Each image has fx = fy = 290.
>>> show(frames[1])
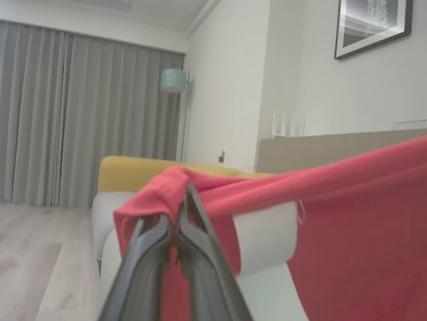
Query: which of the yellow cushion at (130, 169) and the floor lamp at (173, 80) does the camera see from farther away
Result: floor lamp
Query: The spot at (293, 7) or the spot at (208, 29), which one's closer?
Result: spot at (293, 7)
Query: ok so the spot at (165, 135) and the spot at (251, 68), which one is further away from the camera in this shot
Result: spot at (165, 135)
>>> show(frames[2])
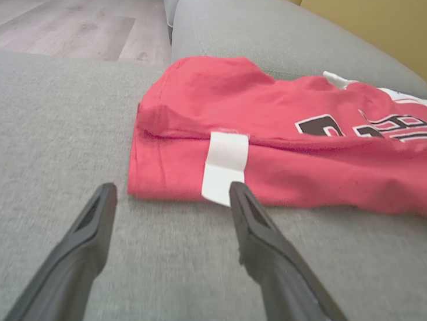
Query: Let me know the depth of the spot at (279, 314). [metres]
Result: 0.07
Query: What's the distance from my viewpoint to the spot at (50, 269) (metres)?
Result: 0.06
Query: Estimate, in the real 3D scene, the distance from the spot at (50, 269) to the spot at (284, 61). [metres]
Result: 0.61
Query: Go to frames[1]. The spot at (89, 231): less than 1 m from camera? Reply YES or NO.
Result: NO
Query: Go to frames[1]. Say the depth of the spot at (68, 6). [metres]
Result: 3.09
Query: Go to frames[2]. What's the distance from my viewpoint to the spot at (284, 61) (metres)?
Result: 0.60
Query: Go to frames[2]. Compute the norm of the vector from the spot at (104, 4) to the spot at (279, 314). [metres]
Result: 2.77
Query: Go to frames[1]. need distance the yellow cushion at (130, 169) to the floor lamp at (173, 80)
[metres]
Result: 1.10
